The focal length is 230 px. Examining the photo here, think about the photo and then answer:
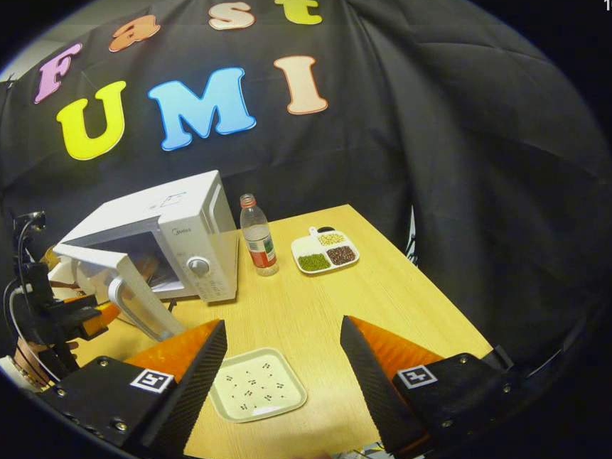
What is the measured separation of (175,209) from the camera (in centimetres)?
35.9

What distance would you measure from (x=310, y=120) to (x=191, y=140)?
40.7 centimetres

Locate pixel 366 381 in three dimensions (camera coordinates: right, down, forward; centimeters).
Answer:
(3.4, 8.7, 8.8)

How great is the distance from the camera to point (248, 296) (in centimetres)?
47.8

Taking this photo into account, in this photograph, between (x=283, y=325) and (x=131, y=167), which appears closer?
(x=283, y=325)

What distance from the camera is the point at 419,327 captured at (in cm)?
34.3

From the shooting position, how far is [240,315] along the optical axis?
1.403 ft

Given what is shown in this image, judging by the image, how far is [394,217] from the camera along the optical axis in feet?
3.018

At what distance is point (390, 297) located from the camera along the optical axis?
42.1cm

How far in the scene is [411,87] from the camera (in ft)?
1.894

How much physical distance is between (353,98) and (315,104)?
150mm

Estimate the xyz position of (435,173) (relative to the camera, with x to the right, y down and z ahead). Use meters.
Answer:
(0.439, -0.210, 0.653)

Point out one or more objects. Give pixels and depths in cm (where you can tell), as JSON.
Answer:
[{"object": "pale green tray", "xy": [257, 394], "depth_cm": 26.3}, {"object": "door", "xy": [98, 259]}, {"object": "microwave", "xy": [180, 216], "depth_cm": 33.6}, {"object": "water bottle", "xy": [256, 238]}, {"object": "divided snack dish", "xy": [325, 251], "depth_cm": 56.8}]

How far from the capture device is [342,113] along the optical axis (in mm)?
709

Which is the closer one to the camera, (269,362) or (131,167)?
(269,362)

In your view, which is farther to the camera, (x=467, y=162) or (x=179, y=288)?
(x=467, y=162)

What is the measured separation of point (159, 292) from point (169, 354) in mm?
454

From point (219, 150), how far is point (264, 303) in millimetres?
550
